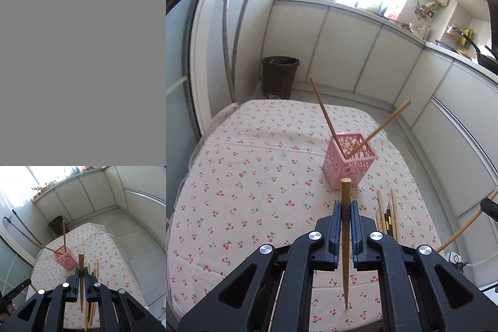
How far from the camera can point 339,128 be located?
1.583ft

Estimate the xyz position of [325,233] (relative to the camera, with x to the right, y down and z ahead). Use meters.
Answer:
(-0.004, 0.037, 0.082)

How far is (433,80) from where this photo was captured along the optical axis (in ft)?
2.633

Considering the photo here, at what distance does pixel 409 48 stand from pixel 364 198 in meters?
1.239

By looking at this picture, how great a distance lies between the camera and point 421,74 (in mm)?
914

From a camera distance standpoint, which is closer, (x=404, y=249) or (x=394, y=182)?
(x=404, y=249)

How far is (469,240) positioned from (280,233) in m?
0.824

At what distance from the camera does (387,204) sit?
0.347 metres

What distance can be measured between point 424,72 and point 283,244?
1.305m

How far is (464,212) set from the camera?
0.551 m

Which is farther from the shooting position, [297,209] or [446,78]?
[446,78]

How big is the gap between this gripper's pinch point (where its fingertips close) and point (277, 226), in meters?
0.181

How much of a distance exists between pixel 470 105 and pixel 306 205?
90.0cm

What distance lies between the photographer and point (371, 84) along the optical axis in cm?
114.7

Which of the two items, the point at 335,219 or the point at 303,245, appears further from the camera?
the point at 335,219

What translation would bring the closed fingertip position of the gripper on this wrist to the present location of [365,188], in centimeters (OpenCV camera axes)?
(6.7, 1.7, 23.3)

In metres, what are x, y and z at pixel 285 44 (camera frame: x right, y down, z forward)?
(-0.355, -0.859, 0.840)

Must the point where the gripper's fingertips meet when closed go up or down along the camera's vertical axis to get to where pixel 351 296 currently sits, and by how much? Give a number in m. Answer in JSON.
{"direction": "down", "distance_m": 0.185}

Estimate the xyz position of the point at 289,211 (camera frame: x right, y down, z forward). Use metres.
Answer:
(-0.080, 0.084, 0.281)

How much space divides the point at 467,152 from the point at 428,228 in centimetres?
55.7

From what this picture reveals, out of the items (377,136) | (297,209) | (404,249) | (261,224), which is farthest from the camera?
(377,136)

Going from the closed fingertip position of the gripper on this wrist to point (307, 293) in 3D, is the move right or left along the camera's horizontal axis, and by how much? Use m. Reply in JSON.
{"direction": "left", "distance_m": 0.023}

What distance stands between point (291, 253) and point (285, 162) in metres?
0.306

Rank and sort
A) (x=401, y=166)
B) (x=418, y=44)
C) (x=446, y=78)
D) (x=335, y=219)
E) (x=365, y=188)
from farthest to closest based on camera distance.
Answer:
1. (x=418, y=44)
2. (x=446, y=78)
3. (x=401, y=166)
4. (x=365, y=188)
5. (x=335, y=219)

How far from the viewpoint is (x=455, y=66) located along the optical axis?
59.1cm

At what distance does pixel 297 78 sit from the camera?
1078 millimetres

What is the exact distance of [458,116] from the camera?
2.066ft
